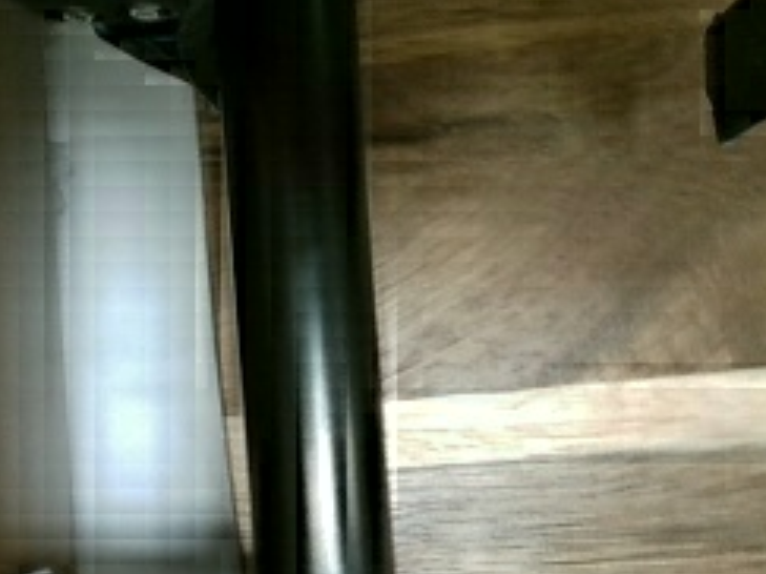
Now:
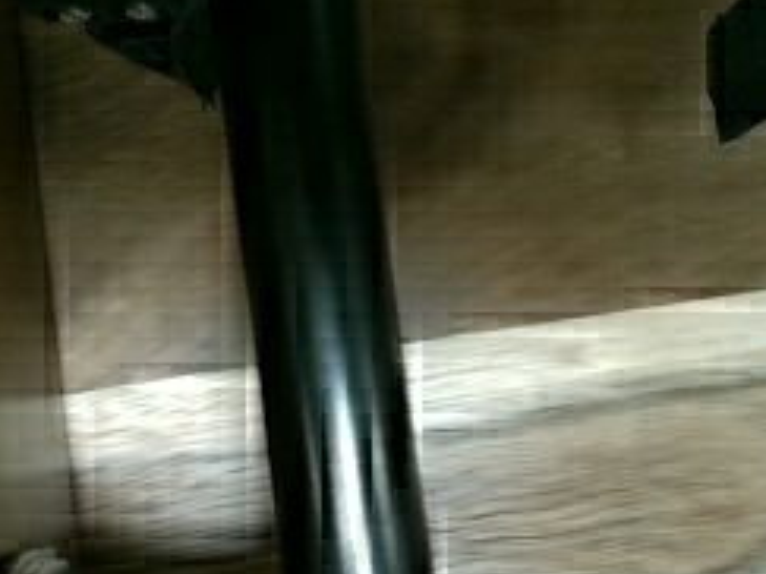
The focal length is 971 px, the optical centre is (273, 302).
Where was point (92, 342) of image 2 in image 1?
[655, 336]
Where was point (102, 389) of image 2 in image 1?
[662, 382]
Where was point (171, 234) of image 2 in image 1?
[735, 235]
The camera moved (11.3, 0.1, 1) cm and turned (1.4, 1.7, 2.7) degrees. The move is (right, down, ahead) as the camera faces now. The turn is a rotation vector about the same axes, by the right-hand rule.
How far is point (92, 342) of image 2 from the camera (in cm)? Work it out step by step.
In image 1: (655, 336)
Lens distortion: small
Corrected for the turn = (655, 336) rotated by (-1.4, -1.7, -2.7) degrees = (624, 342)
Disparity in x = 624 - 92 = 532 px
Pixels from centre = 624 - 273 = 351 px
Depth = (focal length * move right - pixels from centre * move ahead) / disparity = (971 * 11.3 - 351 * 1) / 532 = (10972.3 - 351) / 532 = 10621.3 / 532 = 20.0 cm
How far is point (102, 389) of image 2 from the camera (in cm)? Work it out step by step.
In image 1: (662, 382)
Lens distortion: small
Corrected for the turn = (662, 382) rotated by (-1.4, -1.7, -2.7) degrees = (634, 387)
Disparity in x = 634 - 102 = 532 px
Pixels from centre = 634 - 273 = 361 px
Depth = (focal length * move right - pixels from centre * move ahead) / disparity = (971 * 11.3 - 361 * 1) / 532 = (10972.3 - 361) / 532 = 10611.3 / 532 = 19.9 cm
